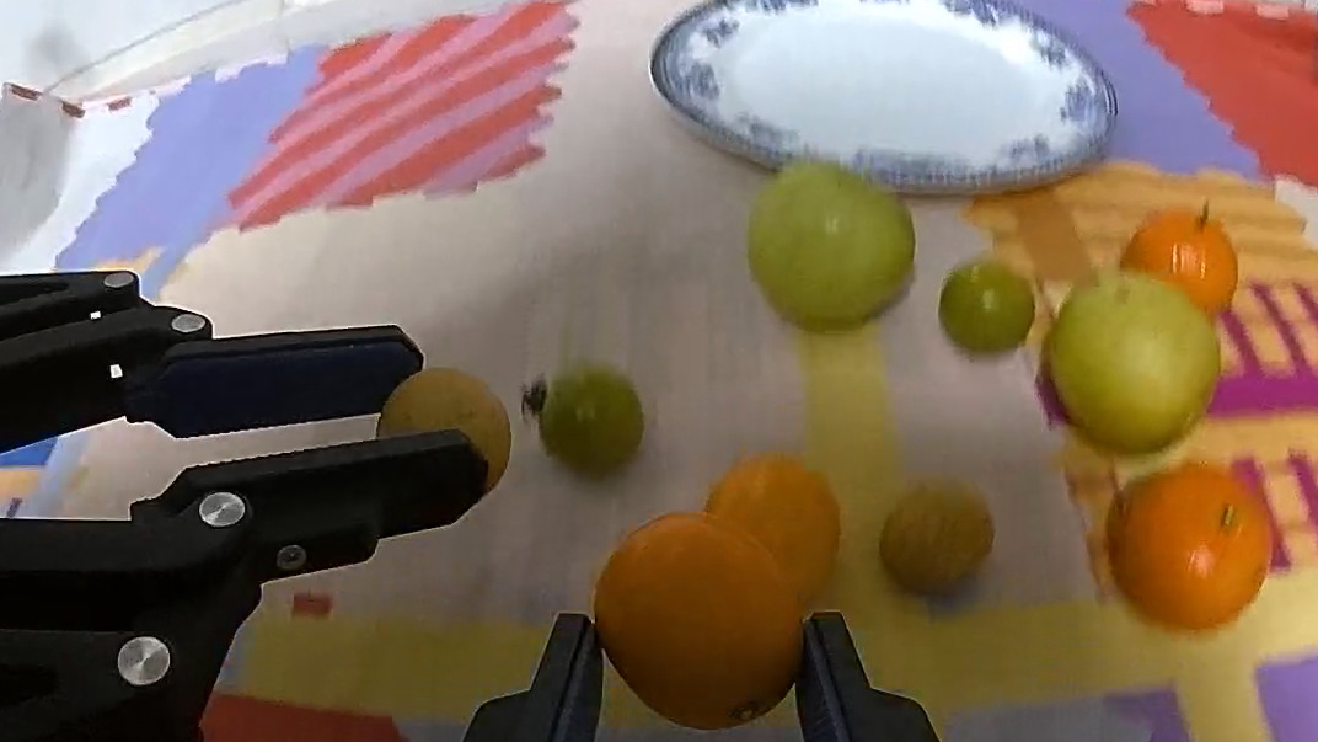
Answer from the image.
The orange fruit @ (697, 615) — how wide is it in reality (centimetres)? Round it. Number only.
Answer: 3
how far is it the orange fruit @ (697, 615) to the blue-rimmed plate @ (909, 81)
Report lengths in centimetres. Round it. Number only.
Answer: 30
